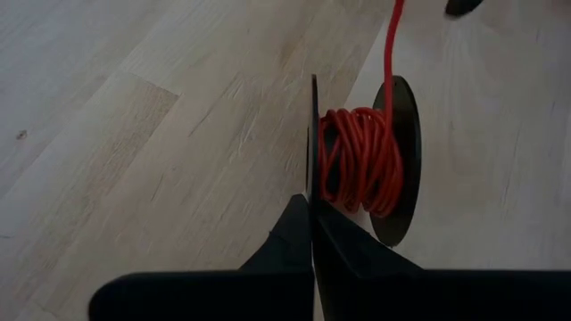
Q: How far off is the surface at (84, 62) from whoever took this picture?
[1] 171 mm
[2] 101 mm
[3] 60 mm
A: 1
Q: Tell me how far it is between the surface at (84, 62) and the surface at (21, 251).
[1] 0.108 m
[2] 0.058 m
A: 1
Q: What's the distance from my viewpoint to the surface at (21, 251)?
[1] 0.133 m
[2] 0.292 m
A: 1
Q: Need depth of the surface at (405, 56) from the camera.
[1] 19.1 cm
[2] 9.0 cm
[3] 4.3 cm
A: 1
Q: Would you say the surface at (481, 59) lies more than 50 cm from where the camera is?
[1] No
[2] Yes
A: 1
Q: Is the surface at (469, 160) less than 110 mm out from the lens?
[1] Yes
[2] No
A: 2
